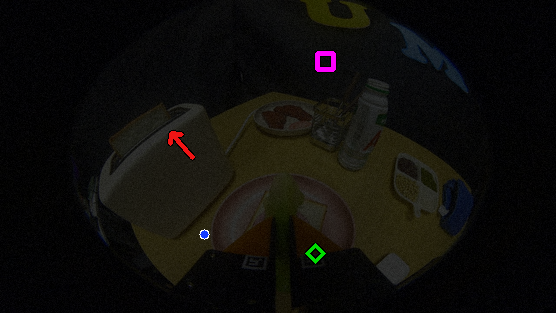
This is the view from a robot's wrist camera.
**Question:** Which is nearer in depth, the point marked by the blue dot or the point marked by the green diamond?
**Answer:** the point marked by the green diamond

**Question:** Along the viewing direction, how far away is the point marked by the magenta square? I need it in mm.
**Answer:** about 424 millimetres

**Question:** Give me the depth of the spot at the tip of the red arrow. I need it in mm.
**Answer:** about 125 millimetres

